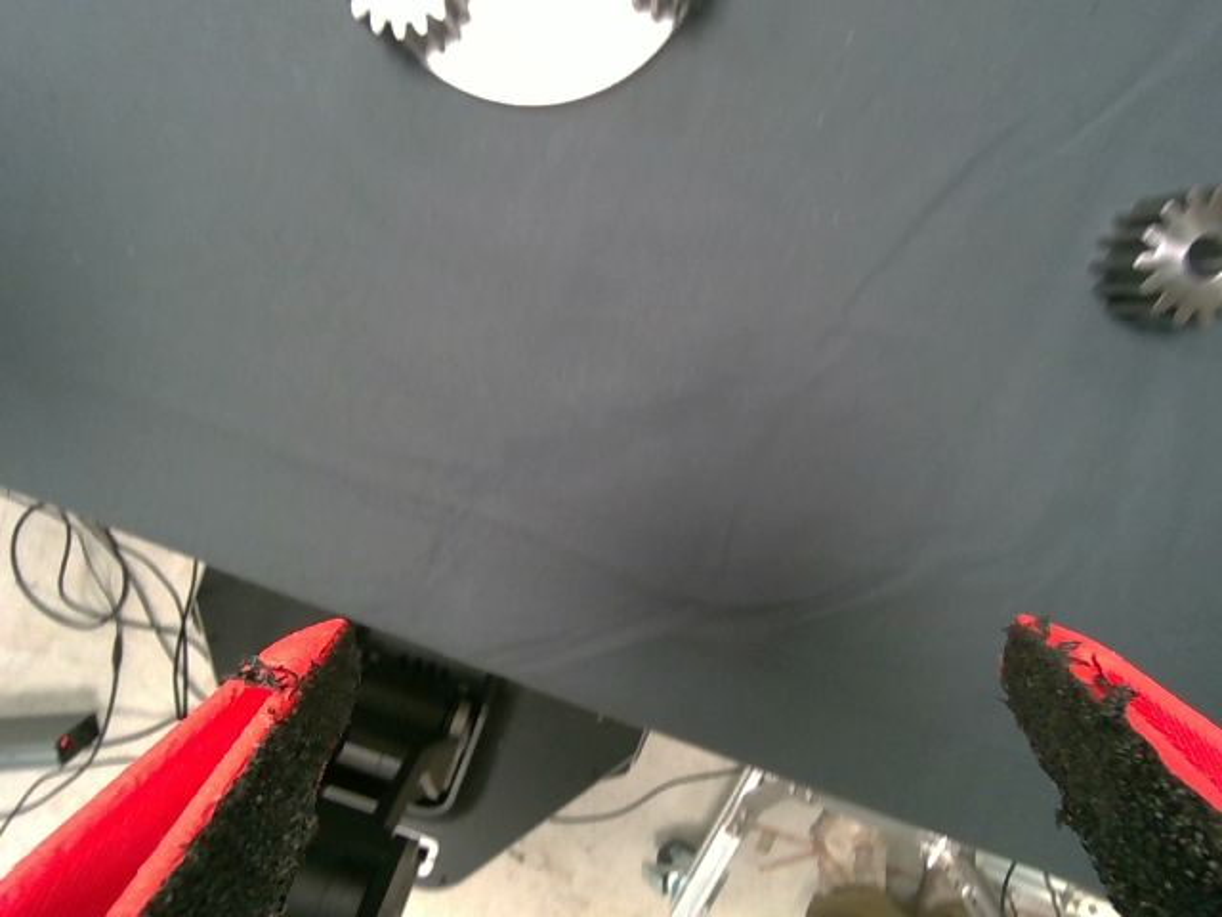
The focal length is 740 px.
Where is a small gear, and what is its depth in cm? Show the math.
Pixel: (1159, 268)
Opposite edges: (1160, 199), (1160, 323)
Size in pixels = 323 - 199 = 124 px
Physical size ~ 4.8 cm
Depth = focal length * physical size / size in pixels = 740 * 4.8 / 124 = 28.6 cm
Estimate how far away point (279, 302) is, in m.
0.302
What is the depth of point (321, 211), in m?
0.295
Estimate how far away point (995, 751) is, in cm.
34.7
